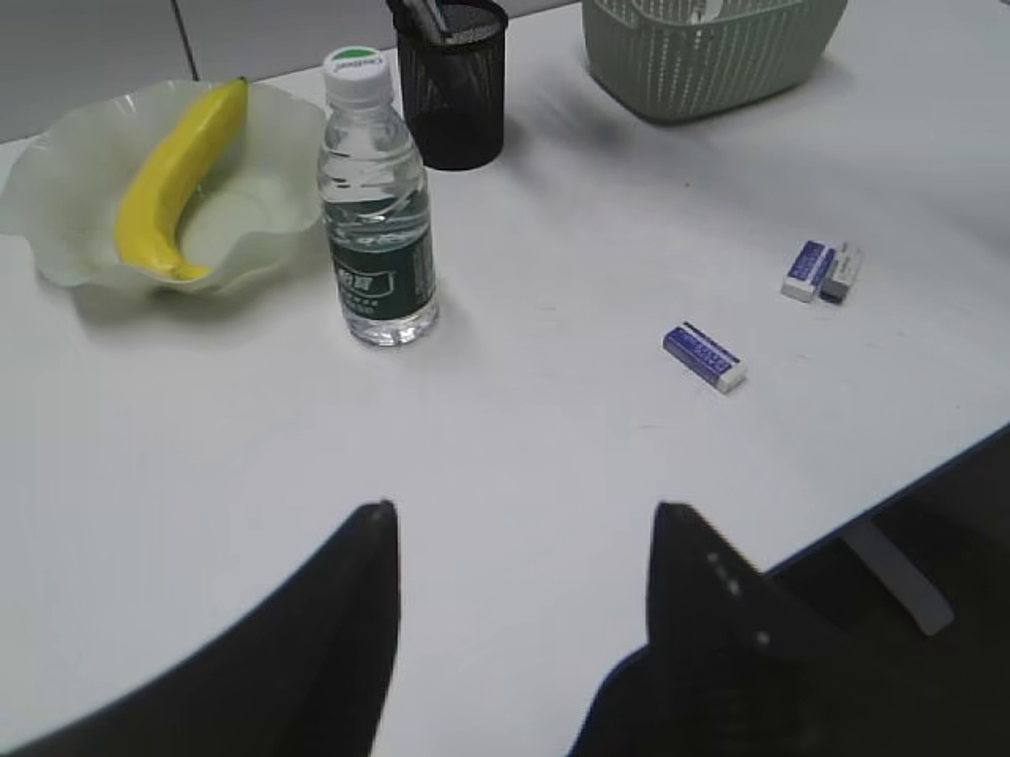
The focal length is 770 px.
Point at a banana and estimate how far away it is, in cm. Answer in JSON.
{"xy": [183, 156], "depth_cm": 53.4}
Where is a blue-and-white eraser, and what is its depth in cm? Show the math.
Pixel: (685, 343)
Endpoints: (671, 331), (739, 382)
Size in pixels = √((739 - 671)² + (382 - 331)²) = 85 px
True size ≈ 5.0 cm
Distance = focal length × true size / size in pixels = 770 × 5.0 / 85 = 45.3 cm
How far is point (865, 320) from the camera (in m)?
0.498
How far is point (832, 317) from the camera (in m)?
0.498
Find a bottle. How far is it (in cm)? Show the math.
Pixel: (373, 180)
Endpoints: (322, 204), (426, 187)
Size in pixels = √((426 - 322)² + (204 - 187)²) = 105 px
True size ≈ 5.5 cm
Distance = focal length × true size / size in pixels = 770 × 5.5 / 105 = 40.3 cm
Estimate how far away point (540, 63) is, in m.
0.709
